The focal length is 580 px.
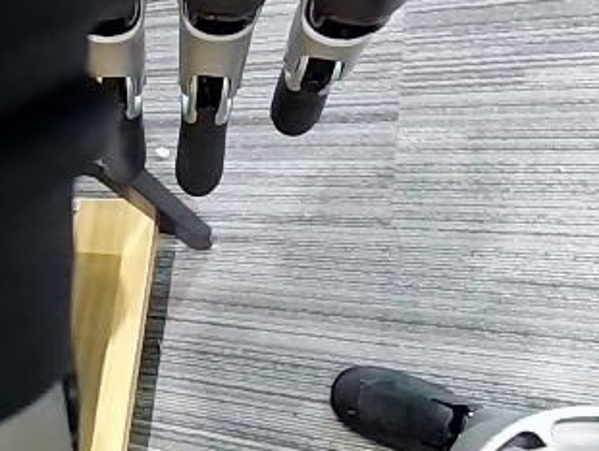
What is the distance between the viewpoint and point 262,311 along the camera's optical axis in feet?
1.951

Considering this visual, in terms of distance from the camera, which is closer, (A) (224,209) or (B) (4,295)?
(B) (4,295)

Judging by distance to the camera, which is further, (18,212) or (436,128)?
(436,128)

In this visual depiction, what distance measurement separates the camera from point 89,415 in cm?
49.1

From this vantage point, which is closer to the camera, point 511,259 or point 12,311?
point 12,311

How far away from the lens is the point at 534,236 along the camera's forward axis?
0.580m

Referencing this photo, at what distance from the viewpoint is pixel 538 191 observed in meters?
0.588

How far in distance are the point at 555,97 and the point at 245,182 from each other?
0.299m

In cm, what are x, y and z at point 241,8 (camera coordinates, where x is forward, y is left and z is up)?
(11.7, 1.2, 4.4)

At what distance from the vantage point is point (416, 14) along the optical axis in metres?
0.644

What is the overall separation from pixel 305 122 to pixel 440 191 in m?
0.437

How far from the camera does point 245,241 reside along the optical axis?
24.18 inches

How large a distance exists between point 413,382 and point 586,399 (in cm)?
13.1

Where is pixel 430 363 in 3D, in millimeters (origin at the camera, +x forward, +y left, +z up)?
(565, -112, -122)

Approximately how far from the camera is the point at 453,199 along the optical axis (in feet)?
1.954

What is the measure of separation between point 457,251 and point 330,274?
4.53 inches

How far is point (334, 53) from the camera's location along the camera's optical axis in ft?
0.470

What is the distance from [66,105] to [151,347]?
58.6 centimetres

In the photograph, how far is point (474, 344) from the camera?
56.5 centimetres

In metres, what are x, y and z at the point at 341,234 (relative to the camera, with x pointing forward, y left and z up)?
(0.601, -0.039, -0.008)

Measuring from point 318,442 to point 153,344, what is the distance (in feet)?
0.621
